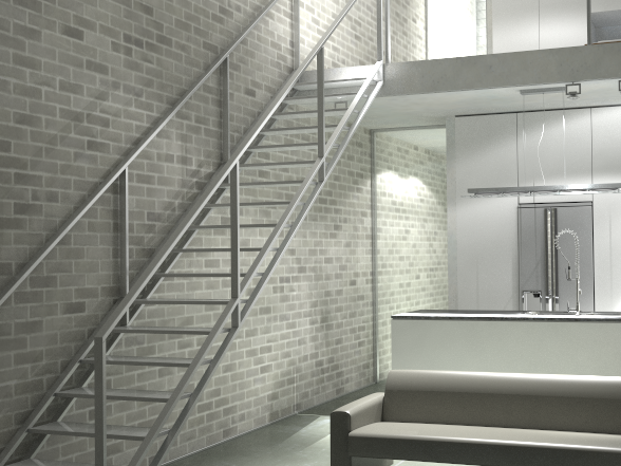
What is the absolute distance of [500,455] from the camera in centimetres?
543

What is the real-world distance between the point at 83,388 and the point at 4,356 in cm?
63

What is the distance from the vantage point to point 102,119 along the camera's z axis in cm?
631

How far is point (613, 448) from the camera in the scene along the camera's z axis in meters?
5.20

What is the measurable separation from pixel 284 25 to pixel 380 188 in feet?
8.99

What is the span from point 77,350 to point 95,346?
52.7 inches

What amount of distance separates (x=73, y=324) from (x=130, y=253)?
0.77 m

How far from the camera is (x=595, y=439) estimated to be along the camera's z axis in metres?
5.46

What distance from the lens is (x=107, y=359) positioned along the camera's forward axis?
5.90 metres

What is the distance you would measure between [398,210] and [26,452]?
6.20 meters

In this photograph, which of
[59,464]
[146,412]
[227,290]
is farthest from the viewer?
[227,290]

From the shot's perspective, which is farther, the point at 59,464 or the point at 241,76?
the point at 241,76

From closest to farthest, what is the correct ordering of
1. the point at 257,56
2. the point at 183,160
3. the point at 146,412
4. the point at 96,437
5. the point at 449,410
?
the point at 96,437
the point at 449,410
the point at 146,412
the point at 183,160
the point at 257,56

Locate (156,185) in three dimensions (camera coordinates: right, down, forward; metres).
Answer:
(-1.12, -0.35, 6.88)

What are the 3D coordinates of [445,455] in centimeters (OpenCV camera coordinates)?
(81, 133, 557)

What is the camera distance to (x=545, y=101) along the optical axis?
9.14 meters

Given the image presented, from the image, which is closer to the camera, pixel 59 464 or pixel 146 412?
pixel 59 464

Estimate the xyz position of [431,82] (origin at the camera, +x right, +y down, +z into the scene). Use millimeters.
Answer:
(1110, -1374, 8546)

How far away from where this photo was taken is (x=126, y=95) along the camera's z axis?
655 cm

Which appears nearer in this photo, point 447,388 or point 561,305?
point 447,388

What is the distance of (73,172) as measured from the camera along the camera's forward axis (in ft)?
19.7

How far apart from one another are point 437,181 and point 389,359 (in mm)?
2157

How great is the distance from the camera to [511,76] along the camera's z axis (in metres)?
8.24
